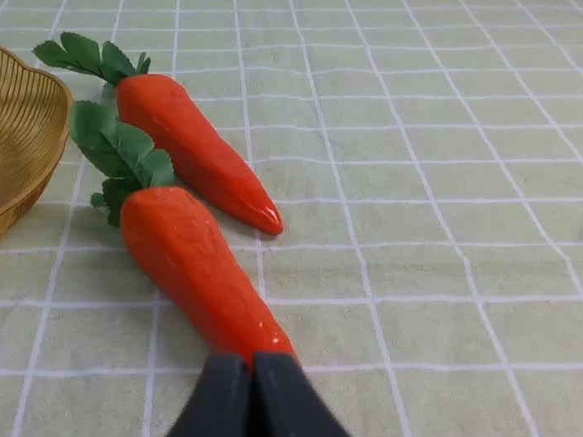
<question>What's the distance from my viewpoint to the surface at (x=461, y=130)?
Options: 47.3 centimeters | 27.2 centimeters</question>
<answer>47.3 centimeters</answer>
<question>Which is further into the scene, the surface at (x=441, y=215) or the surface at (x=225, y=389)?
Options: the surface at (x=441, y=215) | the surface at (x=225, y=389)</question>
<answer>the surface at (x=441, y=215)</answer>
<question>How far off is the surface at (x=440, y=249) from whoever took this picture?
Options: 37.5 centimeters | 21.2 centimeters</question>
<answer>37.5 centimeters</answer>
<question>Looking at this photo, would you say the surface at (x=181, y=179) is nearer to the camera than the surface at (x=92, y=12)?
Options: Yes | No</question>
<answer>Yes</answer>
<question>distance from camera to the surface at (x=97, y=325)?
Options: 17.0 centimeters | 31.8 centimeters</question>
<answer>31.8 centimeters</answer>
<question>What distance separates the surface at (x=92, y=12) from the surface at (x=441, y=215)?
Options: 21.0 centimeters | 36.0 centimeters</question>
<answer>36.0 centimeters</answer>
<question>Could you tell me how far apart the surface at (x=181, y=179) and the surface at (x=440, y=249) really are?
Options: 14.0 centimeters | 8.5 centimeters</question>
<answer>14.0 centimeters</answer>
